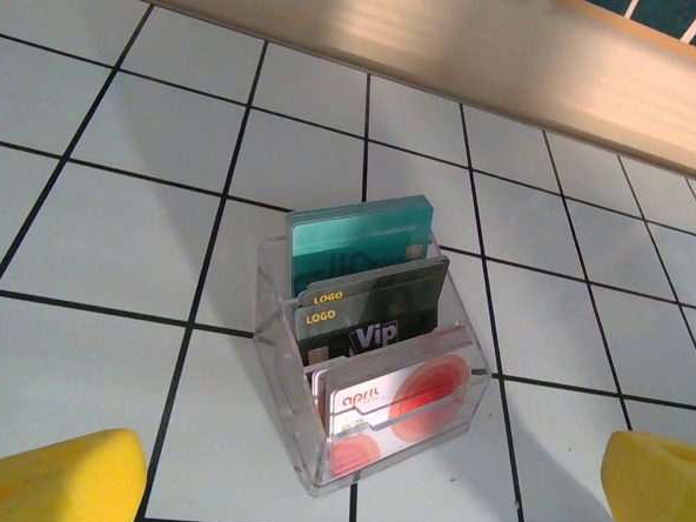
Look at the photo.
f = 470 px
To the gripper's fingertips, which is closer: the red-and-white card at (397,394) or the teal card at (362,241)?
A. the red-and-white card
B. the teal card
A
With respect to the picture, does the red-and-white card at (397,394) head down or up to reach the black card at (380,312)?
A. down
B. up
B
